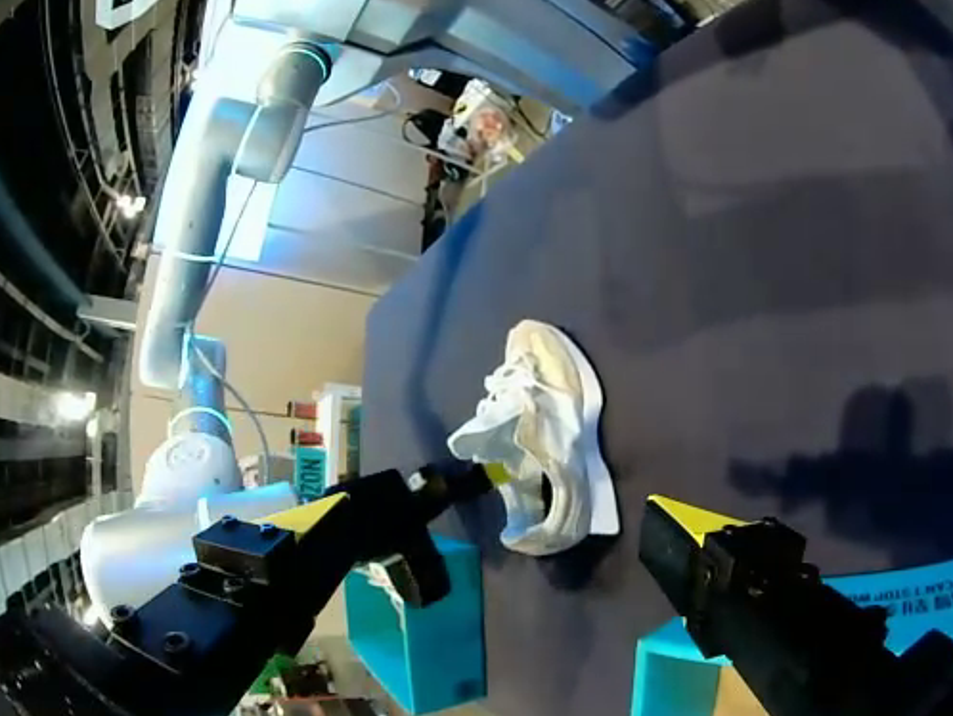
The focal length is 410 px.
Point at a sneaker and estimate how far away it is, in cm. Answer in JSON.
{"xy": [544, 439], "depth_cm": 40.0}
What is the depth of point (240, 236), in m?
1.716
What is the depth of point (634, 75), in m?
0.465
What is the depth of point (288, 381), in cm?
206.7
